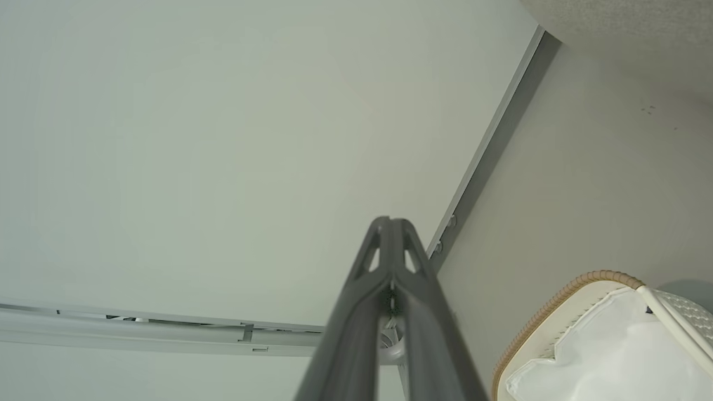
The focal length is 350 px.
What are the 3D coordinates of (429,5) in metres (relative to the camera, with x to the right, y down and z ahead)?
(0.126, -0.337, 0.580)

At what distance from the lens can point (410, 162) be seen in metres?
0.737

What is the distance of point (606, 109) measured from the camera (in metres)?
0.530

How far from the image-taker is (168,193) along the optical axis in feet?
2.324

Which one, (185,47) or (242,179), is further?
(242,179)

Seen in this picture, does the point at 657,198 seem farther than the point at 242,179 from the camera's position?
No

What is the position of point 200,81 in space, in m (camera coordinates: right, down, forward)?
(-0.270, -0.207, 0.612)

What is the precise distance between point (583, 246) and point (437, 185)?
32.4 centimetres

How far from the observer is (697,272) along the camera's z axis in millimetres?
372

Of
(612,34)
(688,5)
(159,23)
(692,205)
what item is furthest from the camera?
(159,23)

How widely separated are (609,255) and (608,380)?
17.5 cm

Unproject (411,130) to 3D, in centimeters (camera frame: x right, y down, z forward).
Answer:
(11.5, -14.3, 70.0)

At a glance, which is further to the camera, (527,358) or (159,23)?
(159,23)

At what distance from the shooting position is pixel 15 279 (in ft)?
2.526

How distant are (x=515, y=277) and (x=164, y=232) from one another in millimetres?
735

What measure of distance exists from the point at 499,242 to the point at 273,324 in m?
0.632

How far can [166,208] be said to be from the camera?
72.9 centimetres

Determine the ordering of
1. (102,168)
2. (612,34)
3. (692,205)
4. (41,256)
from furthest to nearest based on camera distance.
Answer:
(41,256), (102,168), (692,205), (612,34)

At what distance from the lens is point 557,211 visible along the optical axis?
0.593m

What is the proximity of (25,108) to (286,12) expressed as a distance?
0.465m

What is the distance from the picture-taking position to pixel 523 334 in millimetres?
429

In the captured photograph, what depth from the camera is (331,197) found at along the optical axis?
764 millimetres

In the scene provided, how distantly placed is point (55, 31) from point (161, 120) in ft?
0.628
